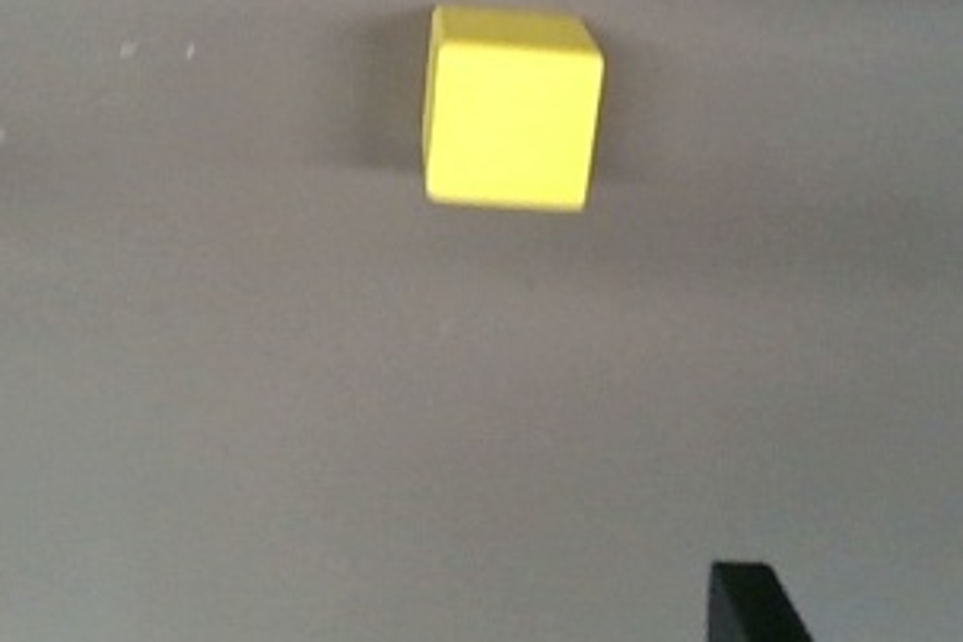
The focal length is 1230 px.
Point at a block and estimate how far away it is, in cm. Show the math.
Position in the image: (513, 77)
Edge pixels: (428, 102), (596, 115)
Apparent span = sqrt((596 - 428)**2 + (115 - 102)**2) = 169 px
Physical span ~ 5.1 cm
Distance = focal length * physical span / apparent span = 1230 * 5.1 / 169 = 37.1 cm
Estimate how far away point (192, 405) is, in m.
0.460
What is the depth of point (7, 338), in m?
0.446
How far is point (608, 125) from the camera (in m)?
0.430
